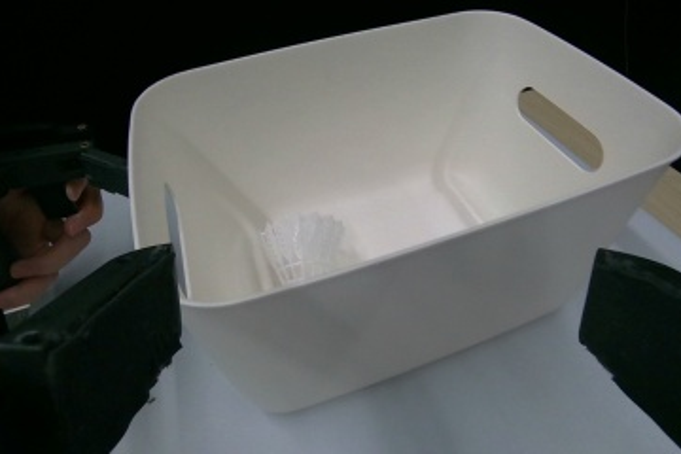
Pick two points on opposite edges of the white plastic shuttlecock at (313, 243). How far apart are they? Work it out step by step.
Real size: about 6.3 cm
Edges: (268, 256), (341, 236)
Size in the image = sqrt((341 - 268)^2 + (256 - 236)^2) = 76 px
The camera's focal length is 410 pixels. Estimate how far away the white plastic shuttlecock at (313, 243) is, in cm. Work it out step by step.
Depth = focal length * real size / size in the image = 410 * 6.3 / 76 = 34.0 cm
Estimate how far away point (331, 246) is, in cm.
34.1
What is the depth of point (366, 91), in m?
0.308
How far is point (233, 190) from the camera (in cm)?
32.1
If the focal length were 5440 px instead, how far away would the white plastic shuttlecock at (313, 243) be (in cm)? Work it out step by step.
Depth = focal length * real size / size in the image = 5440 * 6.3 / 76 = 450.9 cm
